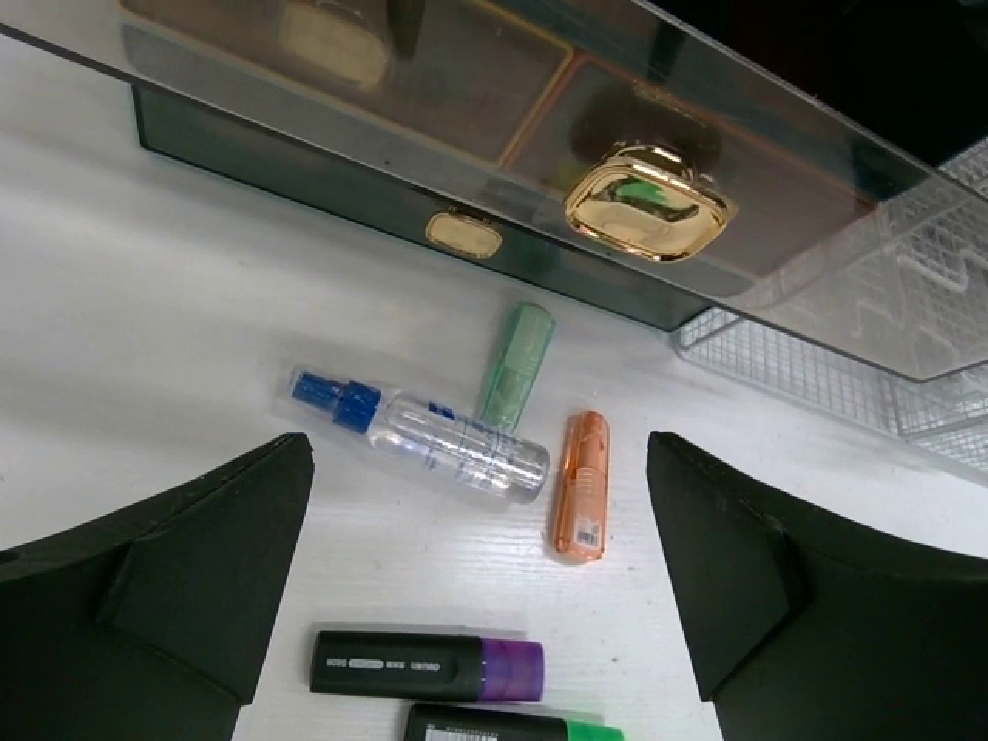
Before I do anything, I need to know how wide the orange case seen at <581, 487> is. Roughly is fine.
Approximately 28 millimeters.
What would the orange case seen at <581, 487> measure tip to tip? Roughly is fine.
I'd guess 86 millimeters.
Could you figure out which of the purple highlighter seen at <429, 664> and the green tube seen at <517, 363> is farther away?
The more distant is the green tube.
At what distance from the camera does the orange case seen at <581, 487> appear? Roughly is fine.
About 328 millimeters.
